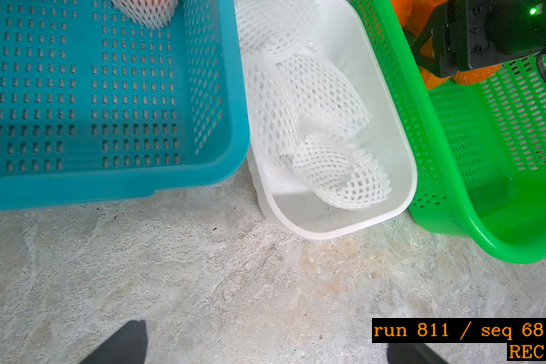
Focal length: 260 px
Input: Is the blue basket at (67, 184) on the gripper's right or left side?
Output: Left.
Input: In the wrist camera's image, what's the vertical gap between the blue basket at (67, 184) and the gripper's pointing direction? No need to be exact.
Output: Up by 1 inch.
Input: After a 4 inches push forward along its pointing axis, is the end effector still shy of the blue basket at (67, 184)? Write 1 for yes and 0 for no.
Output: 0
